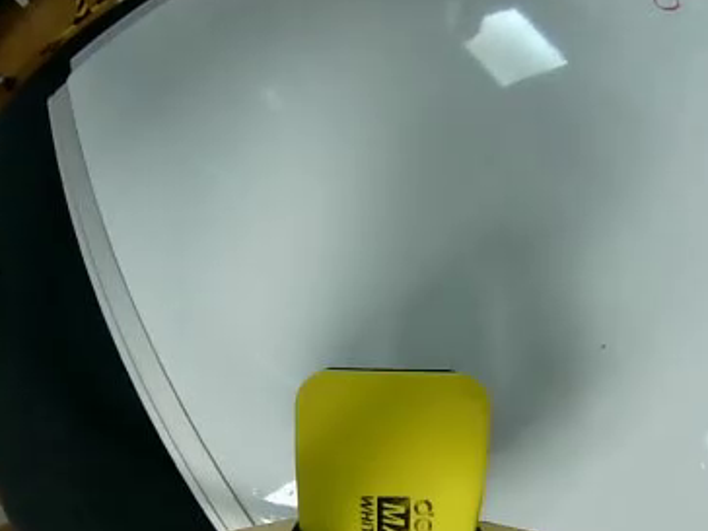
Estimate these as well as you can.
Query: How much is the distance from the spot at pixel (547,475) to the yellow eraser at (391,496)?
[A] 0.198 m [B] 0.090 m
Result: B
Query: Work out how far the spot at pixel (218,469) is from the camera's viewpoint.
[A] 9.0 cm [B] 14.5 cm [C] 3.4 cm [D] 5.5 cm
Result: B
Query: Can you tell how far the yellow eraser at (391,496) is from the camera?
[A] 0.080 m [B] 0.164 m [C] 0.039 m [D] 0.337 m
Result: A
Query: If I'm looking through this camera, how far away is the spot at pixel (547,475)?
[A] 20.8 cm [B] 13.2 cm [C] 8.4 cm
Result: B
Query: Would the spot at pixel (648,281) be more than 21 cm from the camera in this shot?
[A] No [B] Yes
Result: A
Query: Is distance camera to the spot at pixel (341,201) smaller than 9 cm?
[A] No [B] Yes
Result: A
